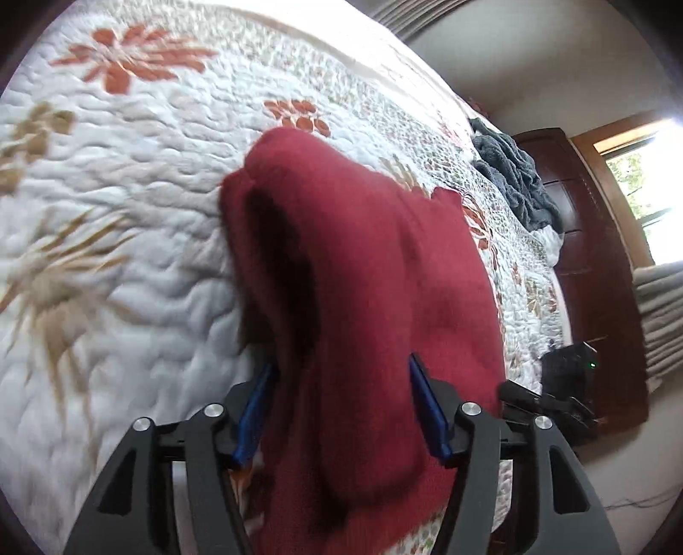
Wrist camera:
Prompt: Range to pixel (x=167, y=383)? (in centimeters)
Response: 9.3

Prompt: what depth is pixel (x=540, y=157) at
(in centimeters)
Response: 108.8

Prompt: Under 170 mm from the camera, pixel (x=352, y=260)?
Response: Yes

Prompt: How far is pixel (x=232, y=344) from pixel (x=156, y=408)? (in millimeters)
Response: 52

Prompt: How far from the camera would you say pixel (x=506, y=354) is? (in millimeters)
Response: 368

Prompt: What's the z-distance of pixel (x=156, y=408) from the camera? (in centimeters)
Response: 8.6

